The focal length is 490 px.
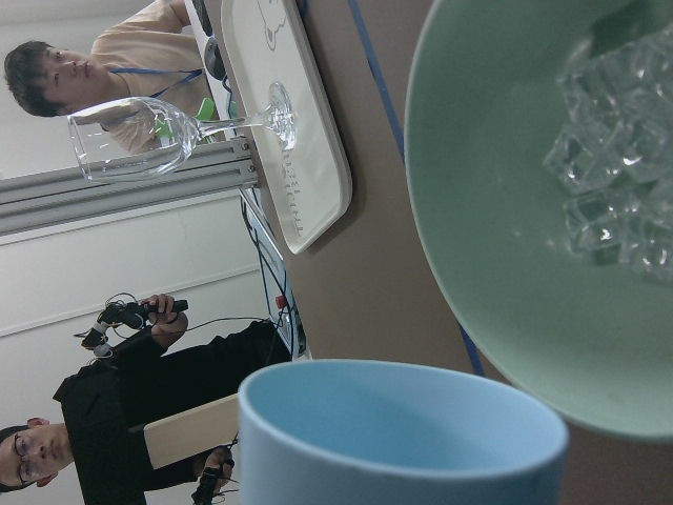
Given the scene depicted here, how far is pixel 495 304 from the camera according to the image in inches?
7.32

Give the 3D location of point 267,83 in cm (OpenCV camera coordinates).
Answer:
(-7.5, -18.6, 53.0)

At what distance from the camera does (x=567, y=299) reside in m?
0.18

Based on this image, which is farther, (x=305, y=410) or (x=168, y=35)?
(x=168, y=35)

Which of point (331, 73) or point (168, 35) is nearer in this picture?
point (331, 73)

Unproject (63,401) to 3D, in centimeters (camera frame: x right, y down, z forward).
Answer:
(-59.9, 32.0, 106.9)

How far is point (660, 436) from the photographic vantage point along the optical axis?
0.12m

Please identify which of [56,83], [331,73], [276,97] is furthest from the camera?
[56,83]

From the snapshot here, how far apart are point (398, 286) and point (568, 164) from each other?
194 millimetres

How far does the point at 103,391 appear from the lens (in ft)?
3.62

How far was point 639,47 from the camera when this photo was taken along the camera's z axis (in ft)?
0.50

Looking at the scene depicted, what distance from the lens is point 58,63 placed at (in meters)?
1.43

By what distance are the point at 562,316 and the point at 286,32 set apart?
14.20 inches

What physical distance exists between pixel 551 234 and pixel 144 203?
1.811 ft

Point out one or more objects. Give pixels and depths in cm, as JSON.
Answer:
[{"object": "light blue cup", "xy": [399, 431], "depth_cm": 16.5}]

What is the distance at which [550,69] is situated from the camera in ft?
0.57

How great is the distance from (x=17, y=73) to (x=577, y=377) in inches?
66.48

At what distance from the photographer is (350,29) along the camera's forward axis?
0.33m
